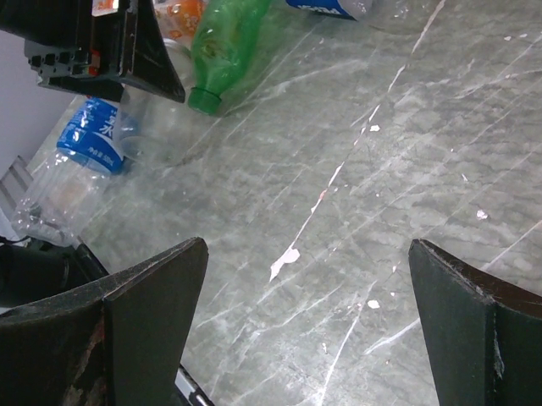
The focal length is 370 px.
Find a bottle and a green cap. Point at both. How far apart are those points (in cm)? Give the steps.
Bottle: at (227, 31), depth: about 36.8 cm
Green cap: at (204, 101), depth: about 38.7 cm
Difference in the image plane: about 7.2 cm
Depth difference = 38.7 - 36.8 = 1.9 cm
Distance = sqrt(difference in the image plane^2 + depth difference^2) = sqrt(7.2^2 + 1.9^2) = 7.4 cm
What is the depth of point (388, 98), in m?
0.311
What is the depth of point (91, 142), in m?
0.407
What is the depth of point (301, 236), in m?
0.301
